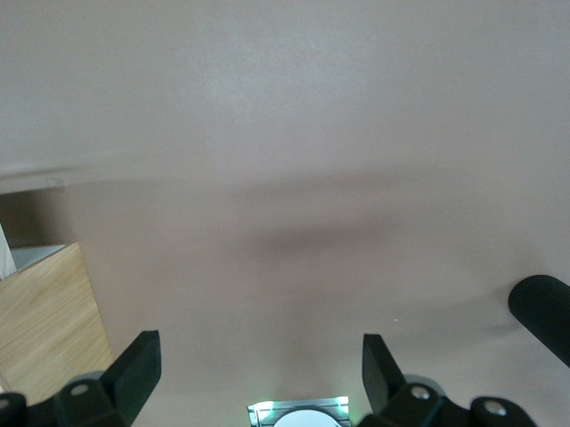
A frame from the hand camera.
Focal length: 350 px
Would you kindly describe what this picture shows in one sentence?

A gripper's jaws reach in over a plain, pale surface with soft shadows, with a wood-grained object at the left, a dark rounded object at the right and a glowing object at the bottom.

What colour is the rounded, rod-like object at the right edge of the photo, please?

Black

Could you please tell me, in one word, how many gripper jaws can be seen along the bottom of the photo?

Two

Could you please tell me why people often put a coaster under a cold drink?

It catches the condensation so that the table isn't marked by water rings.

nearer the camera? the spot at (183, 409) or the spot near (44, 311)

The spot near (44, 311).

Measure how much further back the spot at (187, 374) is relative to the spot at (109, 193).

98 mm.

